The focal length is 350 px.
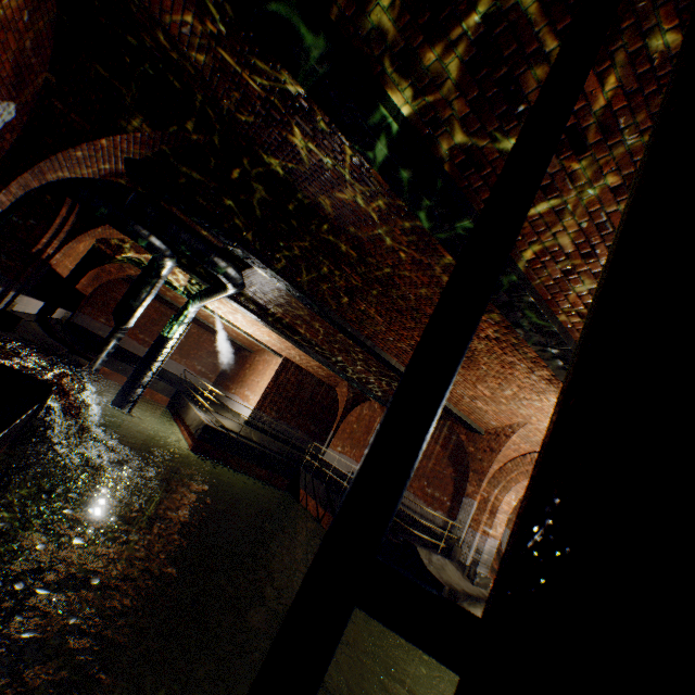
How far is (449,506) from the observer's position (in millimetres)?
12562

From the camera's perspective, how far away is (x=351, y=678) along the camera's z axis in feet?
31.2

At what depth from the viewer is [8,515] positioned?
10602mm

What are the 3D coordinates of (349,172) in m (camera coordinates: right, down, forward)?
(0.02, -2.13, 4.22)

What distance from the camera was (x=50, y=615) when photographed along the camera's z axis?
8664 mm

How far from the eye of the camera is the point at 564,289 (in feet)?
13.4

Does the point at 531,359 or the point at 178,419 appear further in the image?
the point at 178,419

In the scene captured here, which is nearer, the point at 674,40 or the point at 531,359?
the point at 674,40

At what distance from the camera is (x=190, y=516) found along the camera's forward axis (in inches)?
555

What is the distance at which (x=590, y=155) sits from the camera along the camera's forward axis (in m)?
2.83

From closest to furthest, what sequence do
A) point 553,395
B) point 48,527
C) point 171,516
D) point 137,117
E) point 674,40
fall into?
point 674,40, point 137,117, point 553,395, point 48,527, point 171,516

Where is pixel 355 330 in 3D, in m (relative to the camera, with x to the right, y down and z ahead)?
(0.21, -0.43, 8.84)

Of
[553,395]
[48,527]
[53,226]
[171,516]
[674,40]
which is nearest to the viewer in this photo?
[674,40]

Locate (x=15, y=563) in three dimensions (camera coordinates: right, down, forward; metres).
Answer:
(-8.95, 5.82, 9.38)

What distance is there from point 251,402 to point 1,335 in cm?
1066

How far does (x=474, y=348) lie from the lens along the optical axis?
7289 mm

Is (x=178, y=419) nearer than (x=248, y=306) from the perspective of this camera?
No

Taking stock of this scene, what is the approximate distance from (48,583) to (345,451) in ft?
39.8

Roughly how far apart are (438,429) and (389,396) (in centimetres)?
246

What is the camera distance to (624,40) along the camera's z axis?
2.20 metres

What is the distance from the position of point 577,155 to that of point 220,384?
79.6 feet

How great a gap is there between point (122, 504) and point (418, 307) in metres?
15.5

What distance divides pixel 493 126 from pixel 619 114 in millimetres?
858
